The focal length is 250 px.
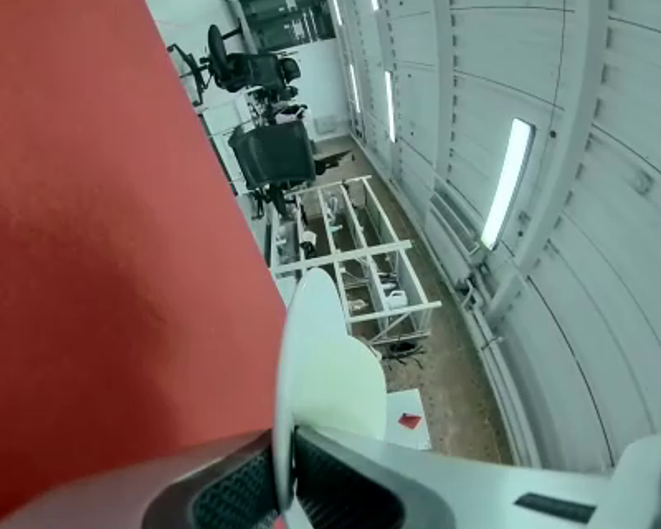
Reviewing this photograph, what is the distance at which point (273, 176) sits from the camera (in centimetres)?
195.9

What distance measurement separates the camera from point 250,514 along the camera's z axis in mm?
60

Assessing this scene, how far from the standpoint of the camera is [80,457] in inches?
2.62

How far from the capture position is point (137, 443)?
0.108 meters

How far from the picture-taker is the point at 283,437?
0.260 ft

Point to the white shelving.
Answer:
(372, 255)

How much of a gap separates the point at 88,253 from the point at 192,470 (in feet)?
0.478

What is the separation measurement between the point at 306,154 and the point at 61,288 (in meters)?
1.960

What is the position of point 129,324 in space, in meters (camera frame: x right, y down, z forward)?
(-0.138, 0.038, 0.135)

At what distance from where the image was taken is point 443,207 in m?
3.077

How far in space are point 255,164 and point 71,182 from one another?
196.4cm

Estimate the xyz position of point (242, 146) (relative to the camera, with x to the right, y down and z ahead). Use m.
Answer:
(-0.630, -0.910, 1.760)

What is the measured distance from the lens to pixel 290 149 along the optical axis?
1826 mm

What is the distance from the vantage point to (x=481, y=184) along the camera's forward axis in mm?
2463

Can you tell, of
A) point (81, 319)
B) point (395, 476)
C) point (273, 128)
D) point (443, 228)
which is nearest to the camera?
point (395, 476)

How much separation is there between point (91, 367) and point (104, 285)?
0.181 feet

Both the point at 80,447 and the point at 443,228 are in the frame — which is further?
the point at 443,228

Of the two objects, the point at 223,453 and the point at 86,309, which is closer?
the point at 223,453
